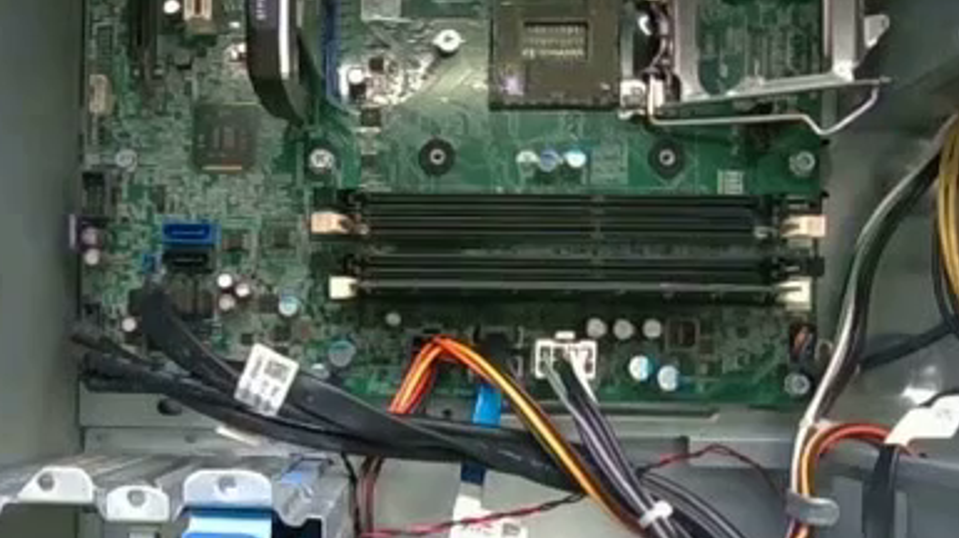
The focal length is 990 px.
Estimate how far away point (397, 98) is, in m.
0.329
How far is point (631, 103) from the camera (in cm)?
32.2
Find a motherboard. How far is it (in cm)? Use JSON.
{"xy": [409, 98], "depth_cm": 32.8}
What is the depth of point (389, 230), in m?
0.322
